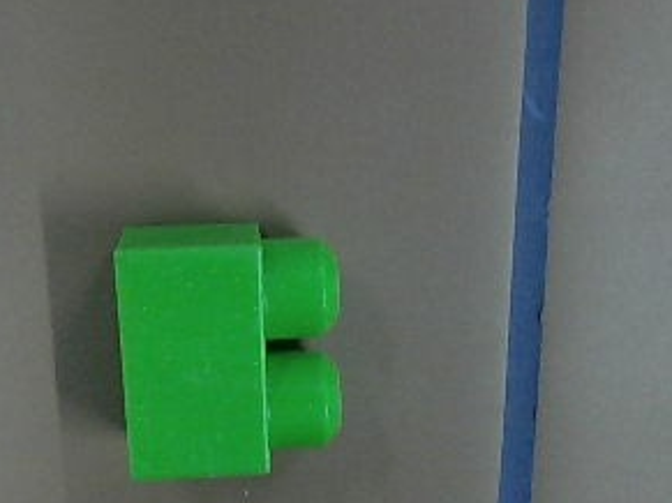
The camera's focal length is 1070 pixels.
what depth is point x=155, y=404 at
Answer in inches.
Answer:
Approximately 10.8 in.
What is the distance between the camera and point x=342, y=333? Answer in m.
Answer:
Approximately 0.309 m.
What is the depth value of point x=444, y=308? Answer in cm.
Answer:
Approximately 31.0 cm.
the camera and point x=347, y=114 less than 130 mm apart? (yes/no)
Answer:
No.
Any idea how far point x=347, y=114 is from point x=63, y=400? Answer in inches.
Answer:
Approximately 4.5 in.
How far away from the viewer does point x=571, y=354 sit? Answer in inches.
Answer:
Approximately 12.5 in.
